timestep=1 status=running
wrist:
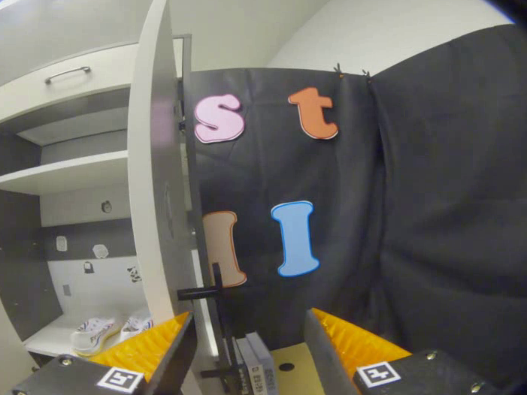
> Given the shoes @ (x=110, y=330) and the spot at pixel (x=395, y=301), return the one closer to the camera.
The shoes @ (x=110, y=330).
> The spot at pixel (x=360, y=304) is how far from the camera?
About 83.4 centimeters.
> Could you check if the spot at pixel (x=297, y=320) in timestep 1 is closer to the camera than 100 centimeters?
Yes.
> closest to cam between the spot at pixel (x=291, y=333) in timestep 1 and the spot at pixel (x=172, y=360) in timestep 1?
The spot at pixel (x=172, y=360) in timestep 1.
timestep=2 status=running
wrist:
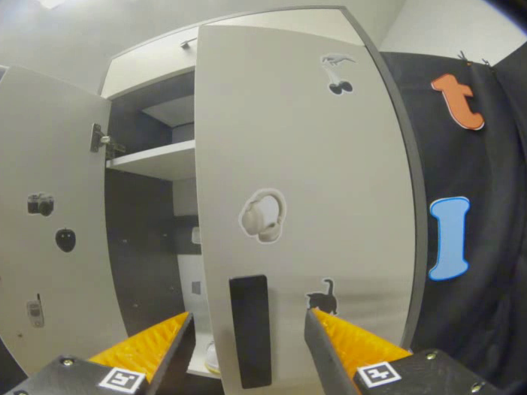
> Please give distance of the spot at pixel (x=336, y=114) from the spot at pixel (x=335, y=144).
About 4.3 centimeters.
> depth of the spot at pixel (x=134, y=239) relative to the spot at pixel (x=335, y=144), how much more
About 19.8 centimeters.
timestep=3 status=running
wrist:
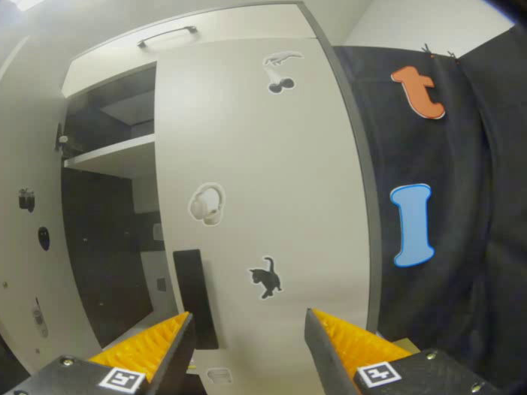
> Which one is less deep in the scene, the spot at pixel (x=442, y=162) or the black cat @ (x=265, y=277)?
The black cat @ (x=265, y=277).
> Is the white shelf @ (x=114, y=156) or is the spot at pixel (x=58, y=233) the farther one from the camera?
The white shelf @ (x=114, y=156).
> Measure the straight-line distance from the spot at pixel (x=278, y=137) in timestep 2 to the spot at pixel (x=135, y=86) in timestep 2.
About 35.2 centimeters.
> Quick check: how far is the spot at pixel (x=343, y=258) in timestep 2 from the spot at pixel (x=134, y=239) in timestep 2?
About 41.4 centimeters.
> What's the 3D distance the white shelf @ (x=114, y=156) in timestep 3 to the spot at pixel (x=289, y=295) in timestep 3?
About 40.1 centimeters.
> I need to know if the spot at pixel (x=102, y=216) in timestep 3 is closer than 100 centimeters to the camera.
Yes.
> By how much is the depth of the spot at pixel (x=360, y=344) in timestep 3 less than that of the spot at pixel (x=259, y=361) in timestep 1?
30.7 centimeters.
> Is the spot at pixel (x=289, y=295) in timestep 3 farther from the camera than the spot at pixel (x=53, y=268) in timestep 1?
No.
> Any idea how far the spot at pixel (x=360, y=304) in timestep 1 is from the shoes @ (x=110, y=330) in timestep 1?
About 88.9 centimeters.
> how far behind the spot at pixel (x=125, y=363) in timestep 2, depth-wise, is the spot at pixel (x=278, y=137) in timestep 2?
About 16.9 centimeters.
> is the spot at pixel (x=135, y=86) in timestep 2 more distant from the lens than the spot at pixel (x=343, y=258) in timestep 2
Yes.
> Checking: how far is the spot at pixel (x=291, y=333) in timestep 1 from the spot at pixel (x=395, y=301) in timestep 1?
About 41.9 centimeters.
